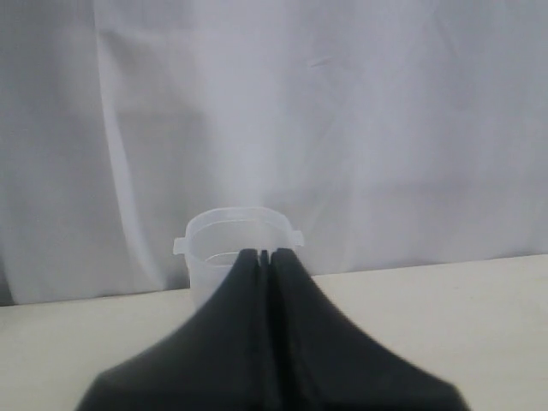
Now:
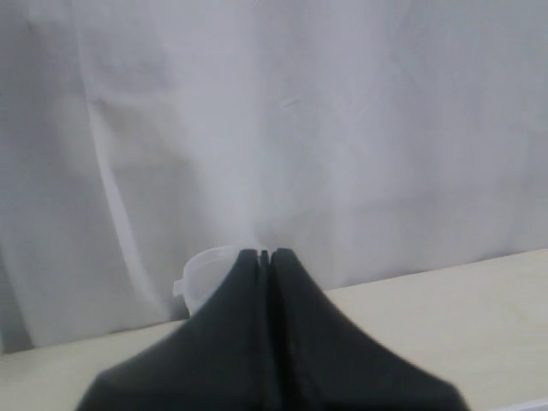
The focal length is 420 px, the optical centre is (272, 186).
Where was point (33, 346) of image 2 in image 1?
[15, 302]
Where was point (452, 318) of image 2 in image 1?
[468, 315]
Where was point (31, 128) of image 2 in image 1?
[30, 56]
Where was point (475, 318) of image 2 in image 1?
[493, 317]
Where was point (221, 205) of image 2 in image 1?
[231, 168]
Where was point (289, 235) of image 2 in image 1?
[300, 211]
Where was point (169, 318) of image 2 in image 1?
[164, 287]
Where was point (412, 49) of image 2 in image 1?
[458, 15]
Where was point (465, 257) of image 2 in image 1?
[484, 253]
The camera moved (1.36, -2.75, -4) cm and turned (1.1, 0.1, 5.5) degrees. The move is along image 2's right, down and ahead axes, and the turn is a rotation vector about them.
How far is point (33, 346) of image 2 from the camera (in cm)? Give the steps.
Match in image 1: (15, 302)
Lens distortion: small
Corrected for the turn = (15, 302) rotated by (-1.1, -0.1, -5.5) degrees = (25, 335)
Parallax in y = 335 - 346 = -11 px
Pixels from centre = 335 - 186 = 149 px
Depth = (focal length * move down - pixels from centre * move ahead) / parallax = (420 * (-2.75) - 149 * (-4)) / (-11) = (-1155 - (-596)) / (-11) = -559 / (-11) = 50.8 cm
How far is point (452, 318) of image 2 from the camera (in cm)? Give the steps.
Match in image 1: (468, 315)
Lens distortion: small
Corrected for the turn = (468, 315) rotated by (-1.1, -0.1, -5.5) degrees = (480, 304)
Parallax in x = 480 - 452 = 28 px
Pixels from centre = 480 - 272 = 208 px
Depth = (focal length * move right - pixels from centre * move ahead) / parallax = (420 * 1.36 - 208 * (-4)) / 28 = (571.2 - (-832)) / 28 = 1403.2 / 28 = 50.1 cm
